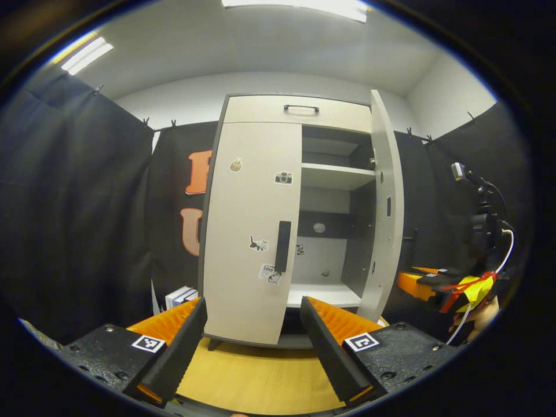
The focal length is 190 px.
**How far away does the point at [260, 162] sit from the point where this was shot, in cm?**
52.6 cm.

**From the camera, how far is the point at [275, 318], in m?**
0.476 m.

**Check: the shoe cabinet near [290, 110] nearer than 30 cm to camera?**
No.

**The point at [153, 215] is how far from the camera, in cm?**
102.8 cm.

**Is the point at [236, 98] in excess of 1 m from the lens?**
No.

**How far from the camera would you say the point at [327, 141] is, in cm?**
64.6 cm.

